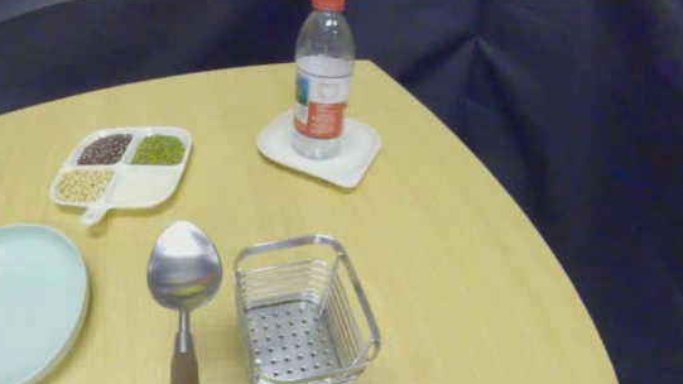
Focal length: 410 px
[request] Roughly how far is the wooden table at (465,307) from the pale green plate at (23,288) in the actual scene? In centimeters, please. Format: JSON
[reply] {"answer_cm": 42.3}
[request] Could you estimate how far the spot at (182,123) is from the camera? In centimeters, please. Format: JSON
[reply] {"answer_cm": 55.3}
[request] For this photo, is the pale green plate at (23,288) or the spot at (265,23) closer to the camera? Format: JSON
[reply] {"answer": "pale green plate at (23,288)"}
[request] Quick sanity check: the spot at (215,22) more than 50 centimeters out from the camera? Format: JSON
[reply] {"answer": true}
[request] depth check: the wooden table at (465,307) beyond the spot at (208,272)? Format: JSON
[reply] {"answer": true}
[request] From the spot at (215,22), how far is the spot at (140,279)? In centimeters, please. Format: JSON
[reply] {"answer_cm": 65.8}
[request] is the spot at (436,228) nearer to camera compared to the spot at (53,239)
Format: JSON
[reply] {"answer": false}
